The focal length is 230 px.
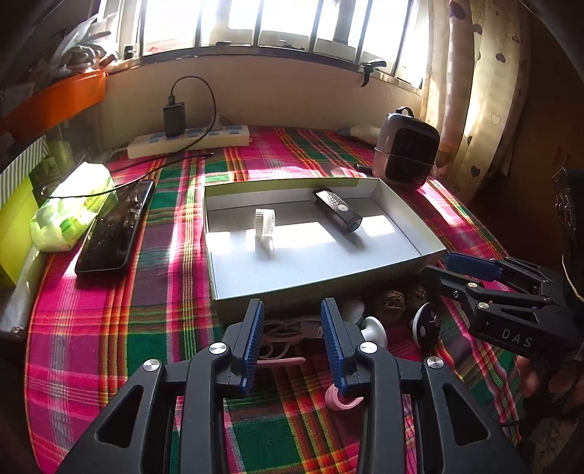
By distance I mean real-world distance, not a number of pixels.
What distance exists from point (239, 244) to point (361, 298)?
128 mm

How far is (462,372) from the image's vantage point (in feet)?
0.476

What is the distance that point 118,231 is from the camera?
19.6 centimetres

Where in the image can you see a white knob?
(372, 328)

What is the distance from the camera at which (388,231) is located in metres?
0.273

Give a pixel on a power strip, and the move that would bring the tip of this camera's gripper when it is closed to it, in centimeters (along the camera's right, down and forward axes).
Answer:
(188, 137), offset (-19.8, -24.8, 23.3)

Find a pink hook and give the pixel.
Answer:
(334, 401)

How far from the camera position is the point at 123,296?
15.9cm

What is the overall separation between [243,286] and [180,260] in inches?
2.74

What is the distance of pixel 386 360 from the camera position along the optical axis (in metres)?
0.067

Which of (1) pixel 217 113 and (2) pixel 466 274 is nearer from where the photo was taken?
(2) pixel 466 274

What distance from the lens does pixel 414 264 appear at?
20.0cm

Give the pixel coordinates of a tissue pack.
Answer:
[73, 208]

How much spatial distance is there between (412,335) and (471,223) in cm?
33.5

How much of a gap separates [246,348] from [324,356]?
0.098m

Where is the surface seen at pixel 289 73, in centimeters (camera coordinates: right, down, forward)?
(-0.4, -43.1, 43.1)

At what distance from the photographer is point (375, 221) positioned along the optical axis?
283 mm

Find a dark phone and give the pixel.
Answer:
[117, 226]

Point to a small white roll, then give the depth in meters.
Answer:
[265,223], 0.220 meters

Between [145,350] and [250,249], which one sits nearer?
[145,350]

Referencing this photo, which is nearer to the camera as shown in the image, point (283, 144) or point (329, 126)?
point (283, 144)

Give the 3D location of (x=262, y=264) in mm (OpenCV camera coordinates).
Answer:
(-28, 15, 208)

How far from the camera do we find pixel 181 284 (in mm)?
181
